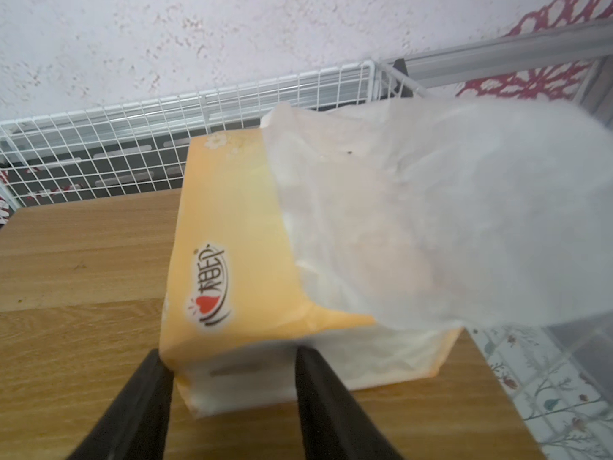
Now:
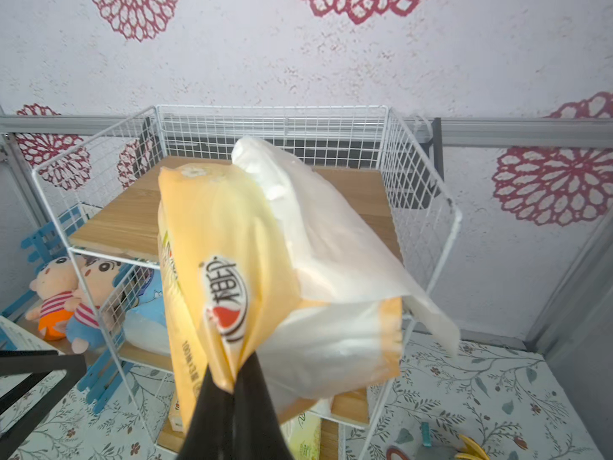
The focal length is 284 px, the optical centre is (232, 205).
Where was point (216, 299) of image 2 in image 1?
moved
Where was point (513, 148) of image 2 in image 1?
[473, 80]
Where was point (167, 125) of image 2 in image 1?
[20, 143]
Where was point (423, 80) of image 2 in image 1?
[371, 9]
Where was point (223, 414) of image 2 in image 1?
on the gripper
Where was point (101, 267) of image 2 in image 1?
out of view
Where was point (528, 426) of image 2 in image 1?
[511, 363]
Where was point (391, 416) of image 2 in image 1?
hidden
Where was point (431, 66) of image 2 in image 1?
out of view
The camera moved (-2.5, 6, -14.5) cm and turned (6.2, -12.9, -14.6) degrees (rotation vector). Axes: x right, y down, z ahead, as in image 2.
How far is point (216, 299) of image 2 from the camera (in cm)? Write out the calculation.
Same point in image 1: it moved, so can't triangulate
Estimated depth ~ 8.6 cm
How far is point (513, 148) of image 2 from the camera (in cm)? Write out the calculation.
Same point in image 1: (473, 80)
Lens distortion: small, but non-square pixels can throw off triangulation
Estimated depth ~ 44.5 cm
